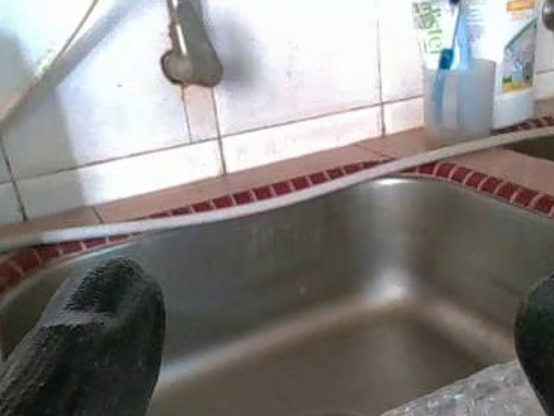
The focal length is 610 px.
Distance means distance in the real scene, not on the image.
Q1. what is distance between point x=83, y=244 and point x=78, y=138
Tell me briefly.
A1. As the crow flies, point x=83, y=244 to point x=78, y=138 is 10.3 cm.

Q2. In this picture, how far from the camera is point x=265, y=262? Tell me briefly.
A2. Point x=265, y=262 sits 54.5 cm from the camera.

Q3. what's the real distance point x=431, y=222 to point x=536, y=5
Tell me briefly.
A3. The distance from point x=431, y=222 to point x=536, y=5 is 25.5 cm.

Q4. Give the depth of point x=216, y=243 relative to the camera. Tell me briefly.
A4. The distance from the camera to point x=216, y=243 is 52.0 cm.

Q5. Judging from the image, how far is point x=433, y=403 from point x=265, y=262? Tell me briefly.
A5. The estimated distance from point x=265, y=262 to point x=433, y=403 is 33.5 cm.

